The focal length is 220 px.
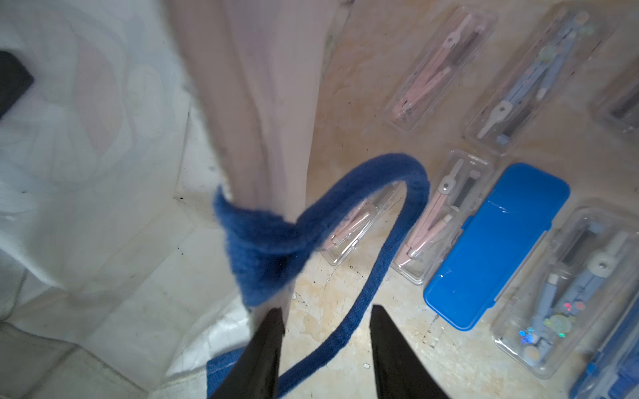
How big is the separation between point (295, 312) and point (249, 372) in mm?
269

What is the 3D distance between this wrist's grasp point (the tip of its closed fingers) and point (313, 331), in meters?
0.234

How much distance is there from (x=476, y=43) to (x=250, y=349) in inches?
13.45

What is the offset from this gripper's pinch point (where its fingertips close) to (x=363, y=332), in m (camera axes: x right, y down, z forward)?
(0.052, 0.100, 0.173)

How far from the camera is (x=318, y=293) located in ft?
0.993

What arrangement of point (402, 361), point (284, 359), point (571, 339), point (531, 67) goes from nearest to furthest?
point (402, 361)
point (571, 339)
point (531, 67)
point (284, 359)

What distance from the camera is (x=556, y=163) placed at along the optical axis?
0.209 meters

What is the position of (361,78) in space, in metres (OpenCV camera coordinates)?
(0.059, -0.156, 0.314)

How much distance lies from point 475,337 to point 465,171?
15.6 centimetres

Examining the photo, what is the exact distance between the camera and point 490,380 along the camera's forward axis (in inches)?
8.24

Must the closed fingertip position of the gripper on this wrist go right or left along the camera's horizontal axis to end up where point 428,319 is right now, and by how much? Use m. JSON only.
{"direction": "right", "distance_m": 0.116}

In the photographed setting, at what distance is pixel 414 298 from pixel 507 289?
3.30 inches

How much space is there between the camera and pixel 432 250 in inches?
9.63

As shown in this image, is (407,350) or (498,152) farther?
(498,152)

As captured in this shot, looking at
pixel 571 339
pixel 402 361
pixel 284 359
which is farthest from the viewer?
pixel 284 359

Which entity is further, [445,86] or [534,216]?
[445,86]

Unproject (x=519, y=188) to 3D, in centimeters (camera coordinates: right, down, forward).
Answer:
(19.2, -0.8, 21.5)

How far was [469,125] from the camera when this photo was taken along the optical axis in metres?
0.246

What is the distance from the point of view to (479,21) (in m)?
0.255

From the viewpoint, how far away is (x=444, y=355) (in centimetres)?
22.8

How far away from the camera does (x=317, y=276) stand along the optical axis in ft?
1.005

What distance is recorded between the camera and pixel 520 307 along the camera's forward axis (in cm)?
20.6

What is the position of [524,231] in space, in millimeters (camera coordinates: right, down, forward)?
(191, 30, 208)

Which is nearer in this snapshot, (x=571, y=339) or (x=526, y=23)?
(x=571, y=339)

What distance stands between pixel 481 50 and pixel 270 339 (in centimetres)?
33.1

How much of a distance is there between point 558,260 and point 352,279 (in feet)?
0.645

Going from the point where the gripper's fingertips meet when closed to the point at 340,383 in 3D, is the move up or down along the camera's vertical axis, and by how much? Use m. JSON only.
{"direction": "down", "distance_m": 0.160}
